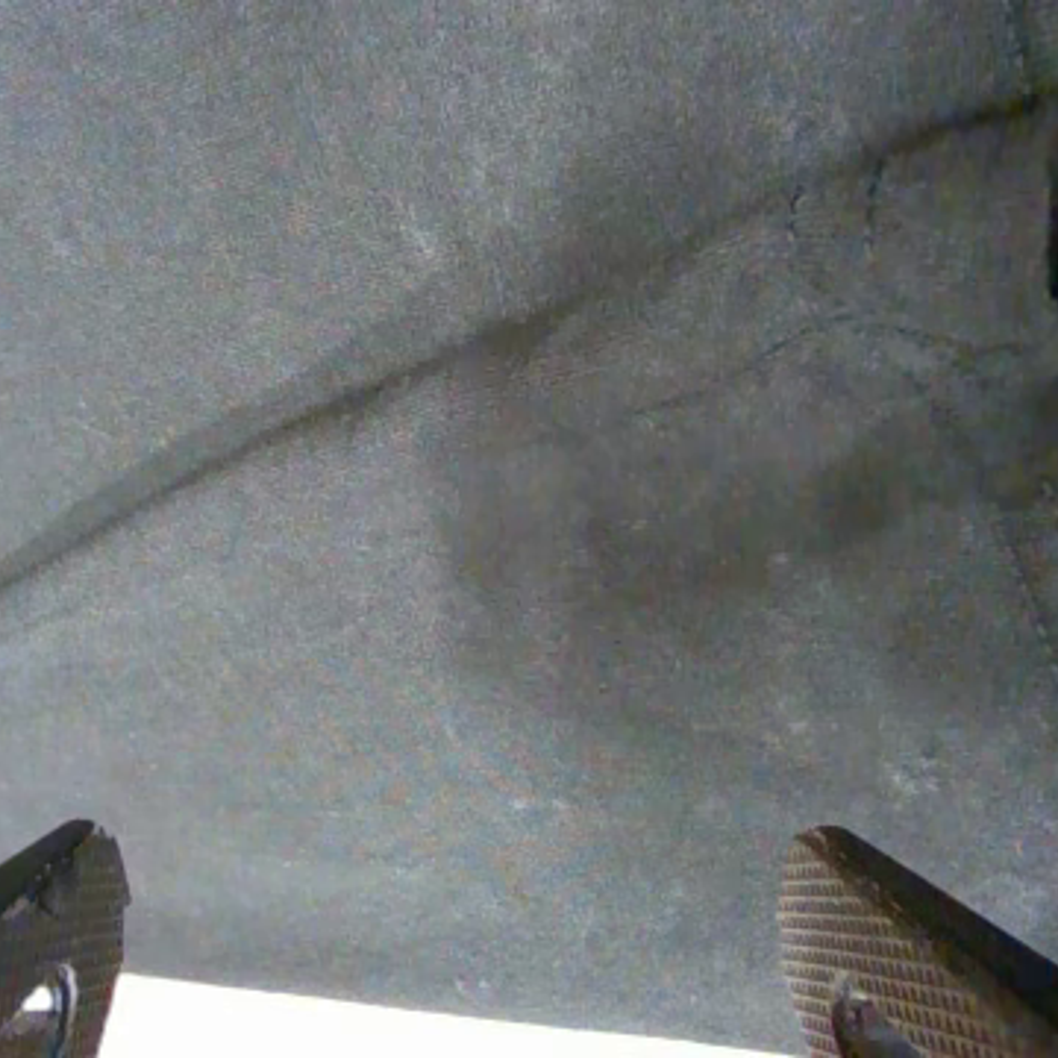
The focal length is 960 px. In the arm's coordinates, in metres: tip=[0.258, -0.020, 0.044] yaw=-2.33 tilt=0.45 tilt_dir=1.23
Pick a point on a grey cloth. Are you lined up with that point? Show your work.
Grey cloth: at (454, 454)
Spot straight below the gripper: (602, 576)
Offset right in the picture ≈ -0.022 m
Offset up in the picture ≈ 0.015 m
Picture right, in the arm's axes = (cos(yaw), sin(yaw)) = (cos(-2.33), sin(-2.33)) = (-0.688, -0.725)
Picture up, in the arm's axes = (-sin(yaw), cos(yaw)) = (0.725, -0.688)
Move = offset right × picture right + offset up × picture up = -0.022 × (-0.688, -0.725) + 0.015 × (0.725, -0.688) = (0.026, 0.006) m
Goal = tip + move = (0.258, -0.020) + (0.026, 0.006) = (0.284, -0.014) m
Distance to move = √(0.026² + 0.006²) = 0.027 m
Lined up (within 0.02 m)? 0.027 ≥ 0.02, so no
